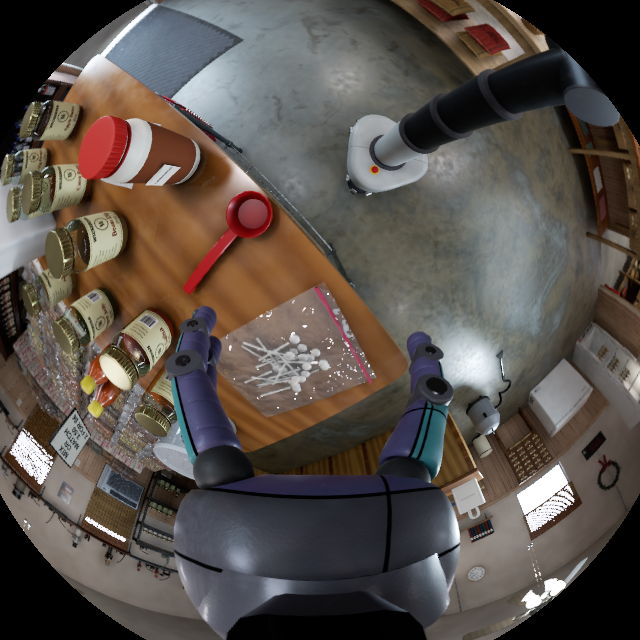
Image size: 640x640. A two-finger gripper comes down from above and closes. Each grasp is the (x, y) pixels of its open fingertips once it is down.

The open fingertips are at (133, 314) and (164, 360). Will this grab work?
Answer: Yes

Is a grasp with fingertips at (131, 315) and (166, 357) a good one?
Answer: Yes

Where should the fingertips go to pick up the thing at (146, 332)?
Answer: [[135, 314], [167, 356]]

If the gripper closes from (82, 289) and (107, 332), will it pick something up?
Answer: Yes

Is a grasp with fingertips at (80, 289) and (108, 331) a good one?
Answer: Yes

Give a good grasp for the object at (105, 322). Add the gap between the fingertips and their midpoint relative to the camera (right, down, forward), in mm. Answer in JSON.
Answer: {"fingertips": [[83, 289], [107, 332]], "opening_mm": 84, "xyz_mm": [-363, -14, 219]}

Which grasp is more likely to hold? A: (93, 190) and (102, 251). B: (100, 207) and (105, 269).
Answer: B

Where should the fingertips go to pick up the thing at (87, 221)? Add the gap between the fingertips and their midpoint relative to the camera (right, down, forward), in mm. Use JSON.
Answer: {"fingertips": [[98, 207], [108, 264]], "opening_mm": 82, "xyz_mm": [-285, -110, 170]}

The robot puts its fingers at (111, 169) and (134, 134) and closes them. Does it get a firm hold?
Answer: No

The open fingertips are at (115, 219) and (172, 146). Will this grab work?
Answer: No

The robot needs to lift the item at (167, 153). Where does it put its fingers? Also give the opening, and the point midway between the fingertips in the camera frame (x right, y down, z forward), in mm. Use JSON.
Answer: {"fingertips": [[110, 193], [139, 108]], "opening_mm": 79, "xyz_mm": [-165, -142, 88]}

